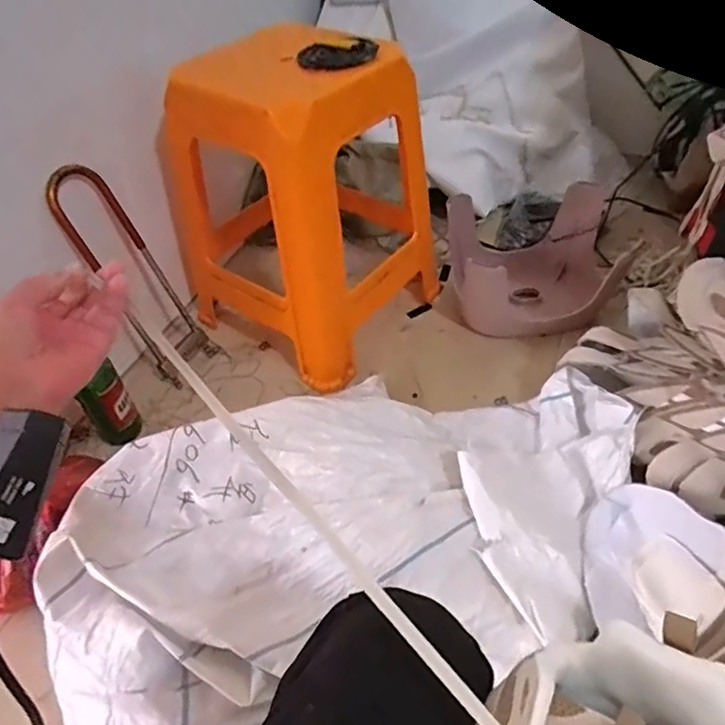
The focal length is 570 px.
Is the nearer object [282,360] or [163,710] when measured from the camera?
[163,710]

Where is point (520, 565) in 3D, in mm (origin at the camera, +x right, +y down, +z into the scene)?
(195, 251, 699)

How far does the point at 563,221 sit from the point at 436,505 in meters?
0.645

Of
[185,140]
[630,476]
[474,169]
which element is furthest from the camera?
[474,169]

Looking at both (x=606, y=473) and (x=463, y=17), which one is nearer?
(x=606, y=473)

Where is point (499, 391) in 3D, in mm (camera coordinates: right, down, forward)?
(236, 51, 977)

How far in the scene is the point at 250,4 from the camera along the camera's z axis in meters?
1.292

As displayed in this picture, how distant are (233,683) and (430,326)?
679 mm

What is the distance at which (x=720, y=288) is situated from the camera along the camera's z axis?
75.3cm

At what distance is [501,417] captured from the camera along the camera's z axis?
35.24 inches

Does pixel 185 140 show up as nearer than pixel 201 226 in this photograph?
Yes

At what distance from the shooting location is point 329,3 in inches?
51.75

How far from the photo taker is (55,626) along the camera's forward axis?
1.957ft

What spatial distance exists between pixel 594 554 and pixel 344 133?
650 mm

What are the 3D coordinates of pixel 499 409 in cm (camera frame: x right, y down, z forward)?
(22.0, 7.5, 90.9)

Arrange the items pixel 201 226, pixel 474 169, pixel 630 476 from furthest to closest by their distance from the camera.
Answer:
pixel 474 169, pixel 201 226, pixel 630 476

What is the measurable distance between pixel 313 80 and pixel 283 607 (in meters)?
0.660

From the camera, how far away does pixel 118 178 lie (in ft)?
3.389

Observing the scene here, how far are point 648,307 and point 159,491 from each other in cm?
76.8

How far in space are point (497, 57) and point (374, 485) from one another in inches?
42.05

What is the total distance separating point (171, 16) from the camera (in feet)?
3.416

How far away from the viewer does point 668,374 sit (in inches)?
31.65

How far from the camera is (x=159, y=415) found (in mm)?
937
